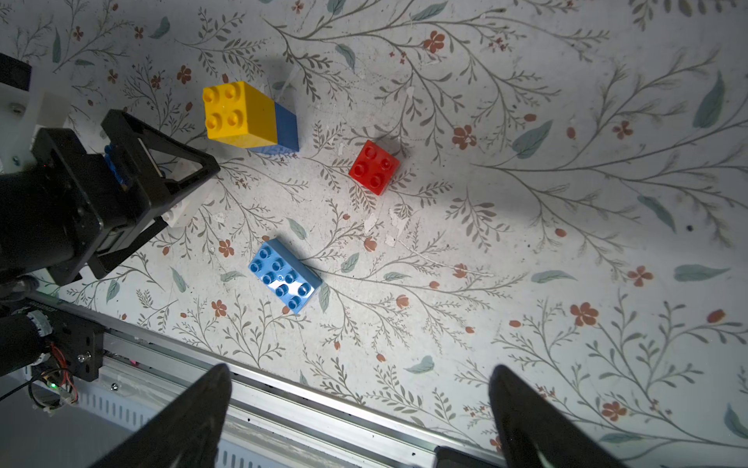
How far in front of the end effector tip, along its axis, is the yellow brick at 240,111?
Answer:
12.4 cm
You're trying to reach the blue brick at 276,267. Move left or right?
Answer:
left
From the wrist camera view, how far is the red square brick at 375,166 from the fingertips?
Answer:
15.5 cm
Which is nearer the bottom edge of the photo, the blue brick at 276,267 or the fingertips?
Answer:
the fingertips
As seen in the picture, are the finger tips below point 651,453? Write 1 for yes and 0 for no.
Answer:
0
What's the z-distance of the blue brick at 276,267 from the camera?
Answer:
24.0 cm
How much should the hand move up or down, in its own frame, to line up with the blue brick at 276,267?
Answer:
4.9 cm down
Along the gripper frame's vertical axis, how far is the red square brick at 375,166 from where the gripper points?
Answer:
3.4 cm up
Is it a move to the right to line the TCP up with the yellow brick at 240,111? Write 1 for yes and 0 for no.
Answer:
0
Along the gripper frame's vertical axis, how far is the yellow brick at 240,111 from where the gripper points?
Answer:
7.5 cm up
